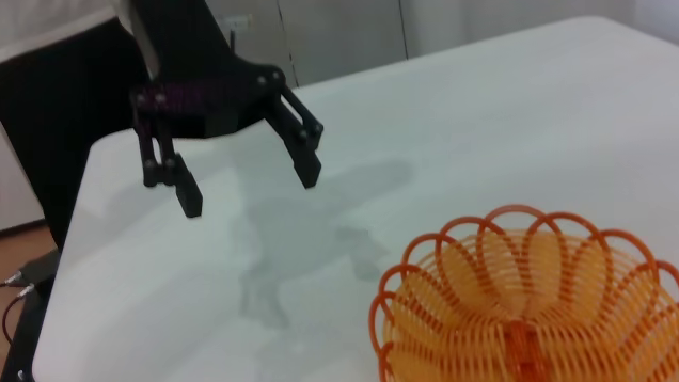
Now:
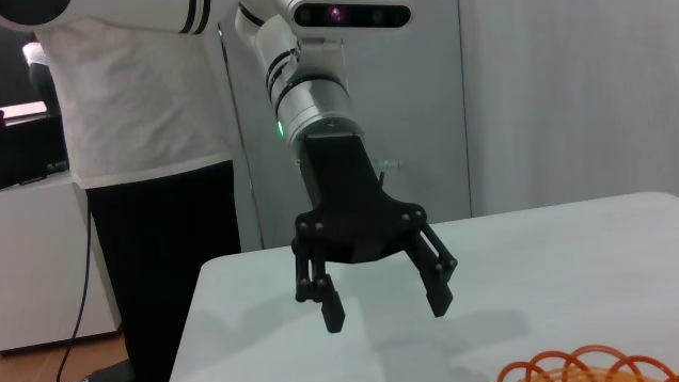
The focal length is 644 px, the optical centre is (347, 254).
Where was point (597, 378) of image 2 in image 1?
[514, 241]
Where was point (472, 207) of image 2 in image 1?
[407, 45]
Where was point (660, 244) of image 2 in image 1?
[591, 74]
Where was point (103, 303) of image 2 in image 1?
[26, 189]
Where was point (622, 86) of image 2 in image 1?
out of view
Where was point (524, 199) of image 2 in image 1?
[458, 34]
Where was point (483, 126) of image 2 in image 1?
out of view
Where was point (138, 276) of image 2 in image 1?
[44, 161]
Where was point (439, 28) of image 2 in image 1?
out of view
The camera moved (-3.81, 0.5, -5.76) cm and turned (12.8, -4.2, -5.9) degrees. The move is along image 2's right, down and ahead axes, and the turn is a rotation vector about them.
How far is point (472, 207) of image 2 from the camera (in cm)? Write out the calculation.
Match in image 1: (407, 45)
Lens distortion: small
With the camera's turn undone = (407, 45) rotated by (-12.8, 4.2, 5.9) degrees = (465, 203)
Parallax in x = 465 − 472 = -7 px, too small to triangulate
Depth ≈ 201.0 cm
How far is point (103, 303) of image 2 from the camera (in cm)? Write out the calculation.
Match in image 1: (26, 189)
Lens distortion: small
With the camera's turn undone = (26, 189) rotated by (-12.8, 4.2, 5.9) degrees = (85, 304)
Parallax in x = 85 − 103 = -18 px
Pixels from centre = 85 − 347 = -262 px
Depth = (focal length × move right − pixels from centre × move ahead) ÷ parallax = (644 × (-3.81) − (-262) × (-5.76)) ÷ (-18) = (-2453.64 − 1509.12) ÷ (-18) = -3962.76 ÷ (-18) = 220.2 cm
